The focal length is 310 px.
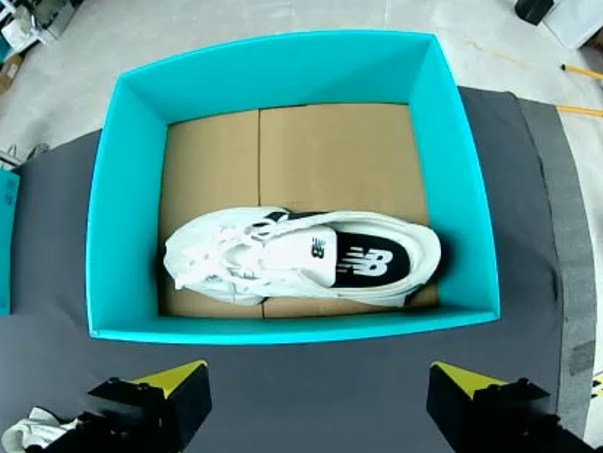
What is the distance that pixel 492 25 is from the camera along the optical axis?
136.5cm

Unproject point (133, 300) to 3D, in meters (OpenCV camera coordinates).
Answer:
(-0.196, 0.080, 0.310)

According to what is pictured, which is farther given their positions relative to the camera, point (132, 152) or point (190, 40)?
point (190, 40)

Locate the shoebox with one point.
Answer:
(285,323)

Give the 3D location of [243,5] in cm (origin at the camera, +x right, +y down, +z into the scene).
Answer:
(-37.8, -137.2, 151.1)

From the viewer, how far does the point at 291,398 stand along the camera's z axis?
331mm

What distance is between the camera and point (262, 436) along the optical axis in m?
0.322

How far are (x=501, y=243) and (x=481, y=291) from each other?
0.166 m

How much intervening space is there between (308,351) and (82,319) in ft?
1.175

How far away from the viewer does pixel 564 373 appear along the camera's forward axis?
0.294 metres

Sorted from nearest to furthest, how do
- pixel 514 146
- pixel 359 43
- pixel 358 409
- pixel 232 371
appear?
pixel 359 43
pixel 358 409
pixel 232 371
pixel 514 146

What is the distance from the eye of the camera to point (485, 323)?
0.328m

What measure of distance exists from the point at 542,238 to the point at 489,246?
228 mm

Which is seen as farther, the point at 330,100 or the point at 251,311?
the point at 330,100

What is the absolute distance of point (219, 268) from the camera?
0.272 m

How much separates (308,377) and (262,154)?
0.288m

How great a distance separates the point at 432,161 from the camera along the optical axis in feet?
1.092

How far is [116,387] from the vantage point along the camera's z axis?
70mm
